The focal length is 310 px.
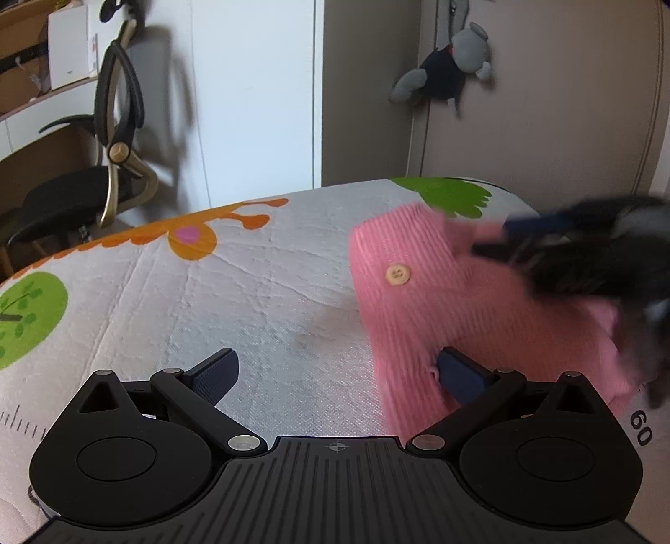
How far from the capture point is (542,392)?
7.9 cm

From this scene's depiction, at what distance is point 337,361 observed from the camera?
172 mm

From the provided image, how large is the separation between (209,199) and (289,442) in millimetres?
900

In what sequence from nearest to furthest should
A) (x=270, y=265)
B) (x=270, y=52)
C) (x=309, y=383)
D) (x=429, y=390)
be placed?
(x=429, y=390) → (x=309, y=383) → (x=270, y=265) → (x=270, y=52)

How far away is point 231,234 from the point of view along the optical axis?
0.847 ft

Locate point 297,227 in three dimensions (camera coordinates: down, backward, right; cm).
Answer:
(-4.3, -27.5, -3.5)

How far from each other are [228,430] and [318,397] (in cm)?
9.5

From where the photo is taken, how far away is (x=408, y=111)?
34.69 inches

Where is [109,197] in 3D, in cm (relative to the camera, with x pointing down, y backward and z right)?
(-20.0, -62.4, -57.7)

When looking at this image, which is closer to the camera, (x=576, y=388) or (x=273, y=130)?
(x=576, y=388)

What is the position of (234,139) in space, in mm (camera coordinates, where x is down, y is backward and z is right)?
(-327, -670, -246)

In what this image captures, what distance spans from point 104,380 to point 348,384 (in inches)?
4.72

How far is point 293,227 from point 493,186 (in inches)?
12.54

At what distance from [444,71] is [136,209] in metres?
1.263

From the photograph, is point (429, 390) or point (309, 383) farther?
point (309, 383)

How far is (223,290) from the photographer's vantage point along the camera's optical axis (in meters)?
0.213

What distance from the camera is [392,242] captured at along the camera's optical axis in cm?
16.6

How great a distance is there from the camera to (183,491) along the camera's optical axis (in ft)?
0.140

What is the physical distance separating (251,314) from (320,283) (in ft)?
0.179

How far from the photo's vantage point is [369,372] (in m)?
0.167

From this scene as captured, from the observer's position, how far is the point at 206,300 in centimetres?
20.5

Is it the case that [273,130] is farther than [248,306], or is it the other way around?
[273,130]

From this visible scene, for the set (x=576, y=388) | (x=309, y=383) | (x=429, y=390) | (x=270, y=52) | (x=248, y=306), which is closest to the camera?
(x=576, y=388)
